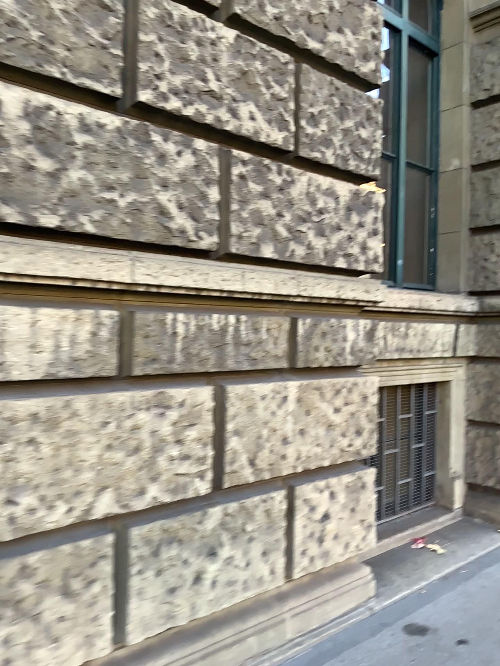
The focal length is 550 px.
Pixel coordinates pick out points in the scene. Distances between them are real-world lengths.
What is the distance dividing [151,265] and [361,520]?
1875mm

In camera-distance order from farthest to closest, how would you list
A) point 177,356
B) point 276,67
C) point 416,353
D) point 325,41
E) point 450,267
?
point 450,267 > point 416,353 > point 325,41 > point 276,67 > point 177,356

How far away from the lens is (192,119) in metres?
2.26

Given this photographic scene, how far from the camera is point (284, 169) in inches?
103

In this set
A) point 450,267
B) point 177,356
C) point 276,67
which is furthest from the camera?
point 450,267

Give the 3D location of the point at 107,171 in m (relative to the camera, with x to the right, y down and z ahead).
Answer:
(-0.51, -0.56, 2.00)

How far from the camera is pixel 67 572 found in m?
1.92

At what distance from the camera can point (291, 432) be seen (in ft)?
8.75

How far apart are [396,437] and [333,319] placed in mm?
1618

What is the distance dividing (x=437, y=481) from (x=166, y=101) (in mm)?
3587

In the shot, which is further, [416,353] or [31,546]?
[416,353]

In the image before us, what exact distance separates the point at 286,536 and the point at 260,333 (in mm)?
993

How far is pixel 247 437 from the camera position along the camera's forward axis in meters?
2.48

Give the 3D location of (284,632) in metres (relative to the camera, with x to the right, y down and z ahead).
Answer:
(0.17, 1.46, 2.63)

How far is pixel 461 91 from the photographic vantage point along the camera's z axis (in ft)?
14.6

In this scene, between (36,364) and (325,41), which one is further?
(325,41)

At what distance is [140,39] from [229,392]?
145cm

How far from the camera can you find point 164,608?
2.20 meters

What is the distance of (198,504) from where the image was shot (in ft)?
7.59

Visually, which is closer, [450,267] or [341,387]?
[341,387]

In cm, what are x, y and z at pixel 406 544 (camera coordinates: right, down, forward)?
(108, 150, 380)

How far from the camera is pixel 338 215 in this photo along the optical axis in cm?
286

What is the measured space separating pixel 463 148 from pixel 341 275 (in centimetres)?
228
